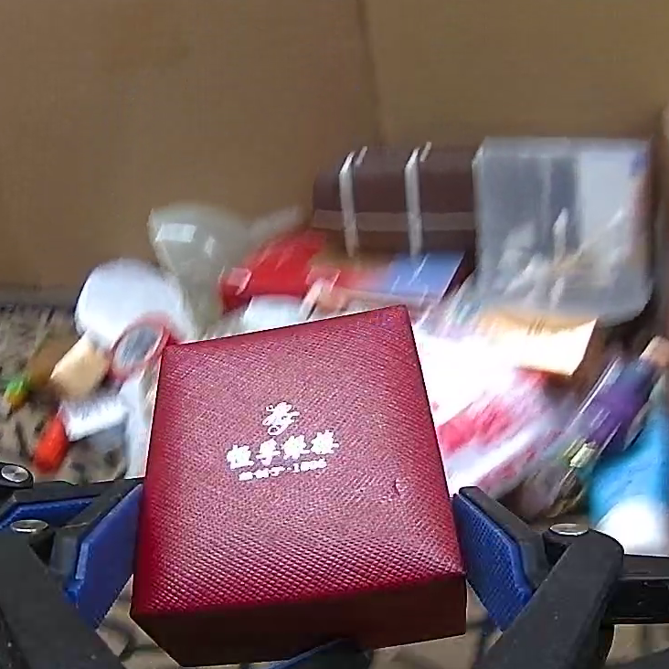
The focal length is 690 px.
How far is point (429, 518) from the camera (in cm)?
11.7
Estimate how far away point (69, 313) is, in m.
0.550
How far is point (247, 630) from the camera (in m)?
0.117
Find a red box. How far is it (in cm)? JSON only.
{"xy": [295, 501], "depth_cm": 12.4}
